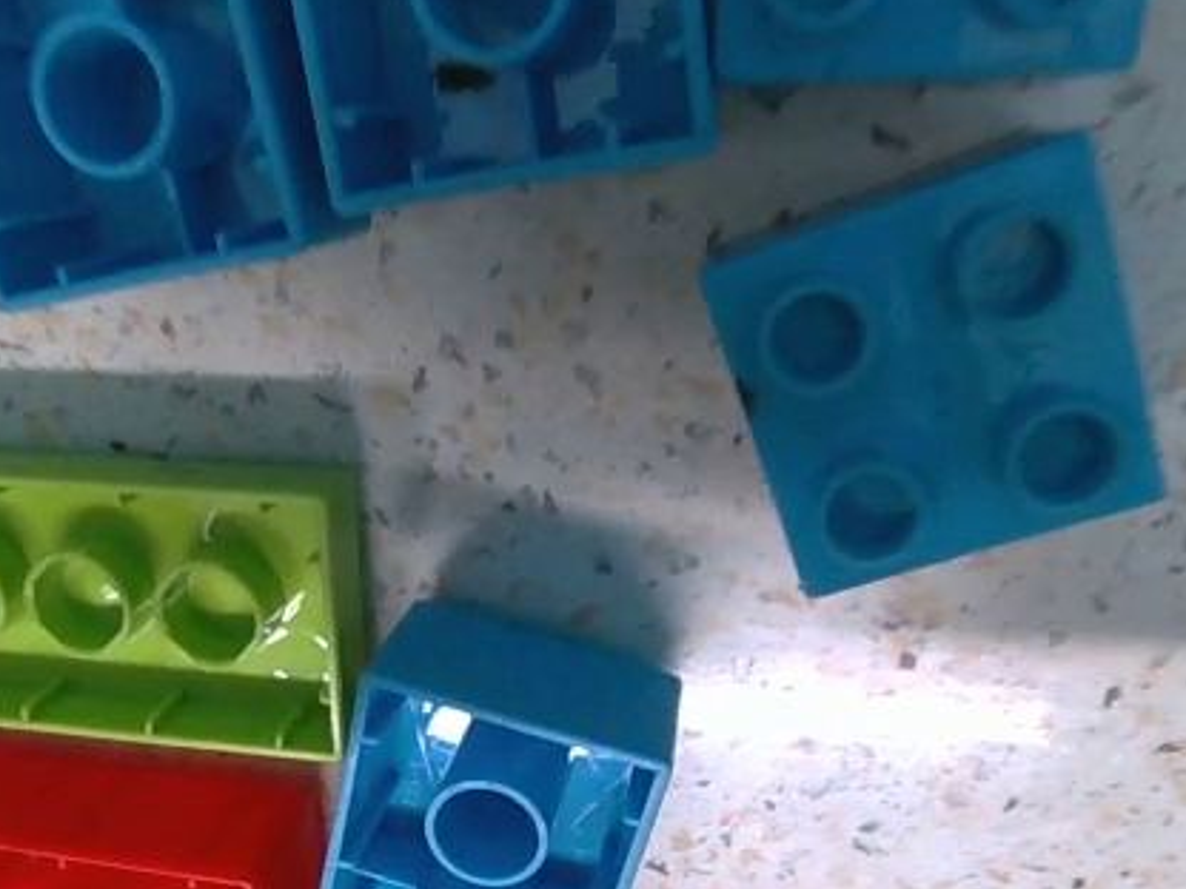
Query: To swap the square blue brick @ [930, 363] and the long green brick @ [84, 591], which way should someone at the camera slide the square blue brick @ [930, 363], right or left?
Result: left
Query: Viewed from the camera, which direction does the square blue brick @ [930, 363] move if it trades places with the long green brick @ [84, 591]: left or right?
Result: left
Query: If y coordinates were measured upward from the bottom edge of the photo, which of the square blue brick @ [930, 363] or the long green brick @ [84, 591] would have the larger y?
Result: the square blue brick
